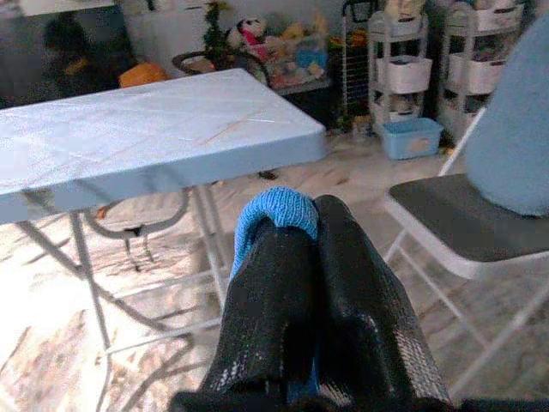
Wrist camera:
Depth to the cloth at pixel (274, 210), please. (Unit: cm)
7.7 centimetres
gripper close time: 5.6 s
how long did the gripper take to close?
5.6 s
Estimate depth: the spot at (79, 340). (Unit: cm)
114.0 centimetres
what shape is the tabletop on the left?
The tabletop is rectangular.
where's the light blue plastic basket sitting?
on the floor, by the shelf carts
please estimate depth for the spot at (36, 320)
(Unit: cm)
124.8 centimetres
What depth does the camera see the spot at (58, 151) at, in cm?
51.6 centimetres
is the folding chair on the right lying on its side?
No, it's standing upright.
